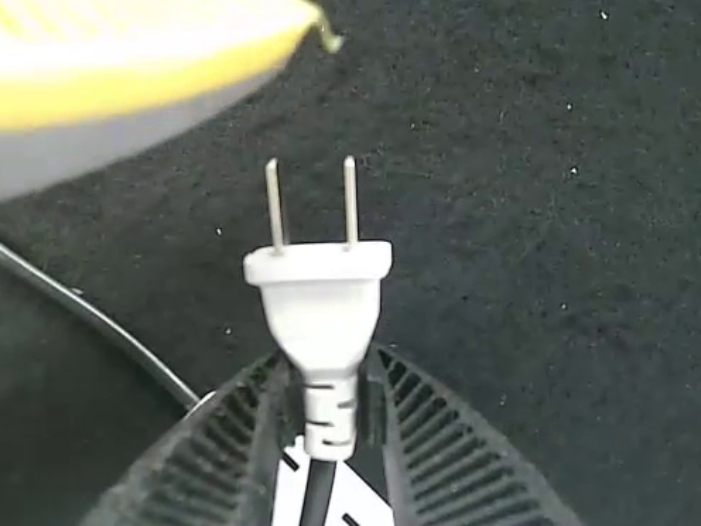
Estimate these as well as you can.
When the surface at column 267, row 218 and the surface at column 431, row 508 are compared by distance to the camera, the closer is the surface at column 431, row 508.
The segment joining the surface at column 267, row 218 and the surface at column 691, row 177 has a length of 14 cm.
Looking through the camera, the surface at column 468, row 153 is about 20 cm away.
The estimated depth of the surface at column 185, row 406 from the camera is 17 cm.
